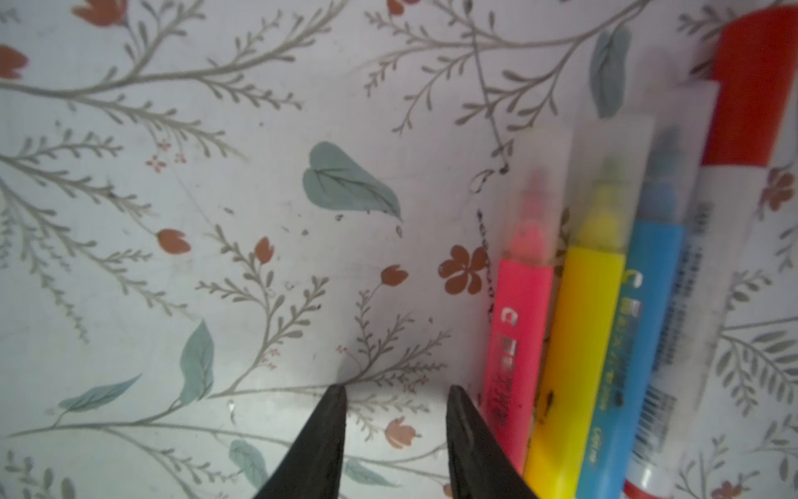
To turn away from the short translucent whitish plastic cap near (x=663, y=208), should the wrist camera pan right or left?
left

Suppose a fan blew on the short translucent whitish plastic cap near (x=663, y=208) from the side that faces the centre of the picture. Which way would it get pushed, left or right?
right

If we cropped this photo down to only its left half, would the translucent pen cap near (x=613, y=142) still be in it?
no

